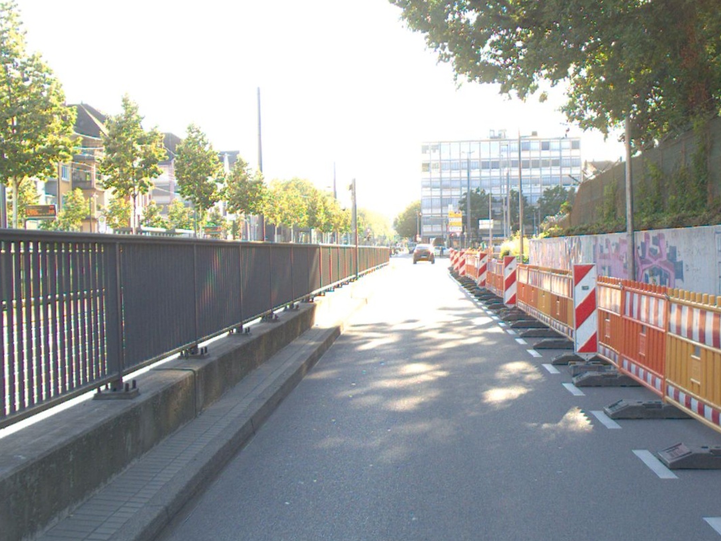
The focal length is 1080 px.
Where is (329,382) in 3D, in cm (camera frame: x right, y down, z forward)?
(-34, 119, 1229)

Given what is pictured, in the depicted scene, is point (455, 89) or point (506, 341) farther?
point (455, 89)

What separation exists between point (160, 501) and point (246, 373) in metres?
5.16

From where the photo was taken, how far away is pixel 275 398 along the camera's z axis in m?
10.2

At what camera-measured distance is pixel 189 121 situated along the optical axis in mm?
43688

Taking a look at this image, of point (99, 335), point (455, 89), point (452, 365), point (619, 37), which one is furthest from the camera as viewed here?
point (455, 89)

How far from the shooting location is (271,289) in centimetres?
1454

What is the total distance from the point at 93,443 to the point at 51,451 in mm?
625

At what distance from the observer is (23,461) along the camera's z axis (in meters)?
5.07

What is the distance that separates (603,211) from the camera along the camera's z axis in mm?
38702

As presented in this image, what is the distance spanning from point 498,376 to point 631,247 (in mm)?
12459

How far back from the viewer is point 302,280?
18.2 meters

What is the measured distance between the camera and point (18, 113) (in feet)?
77.1

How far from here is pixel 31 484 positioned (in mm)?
5009

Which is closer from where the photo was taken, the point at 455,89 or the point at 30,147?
the point at 30,147

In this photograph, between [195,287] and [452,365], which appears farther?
[452,365]

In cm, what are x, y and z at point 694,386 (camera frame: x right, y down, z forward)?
(277, 92, 883)

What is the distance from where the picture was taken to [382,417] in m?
9.82

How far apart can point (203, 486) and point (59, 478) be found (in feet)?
4.40

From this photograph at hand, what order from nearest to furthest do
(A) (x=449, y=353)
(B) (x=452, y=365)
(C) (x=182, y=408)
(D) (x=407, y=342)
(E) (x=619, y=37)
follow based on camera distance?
(C) (x=182, y=408) < (B) (x=452, y=365) < (A) (x=449, y=353) < (D) (x=407, y=342) < (E) (x=619, y=37)

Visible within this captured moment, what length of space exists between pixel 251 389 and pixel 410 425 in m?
1.85

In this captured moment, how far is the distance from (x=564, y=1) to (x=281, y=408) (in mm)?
13586

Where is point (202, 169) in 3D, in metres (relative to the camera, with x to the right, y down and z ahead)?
(-6.25, -3.82, 43.72)
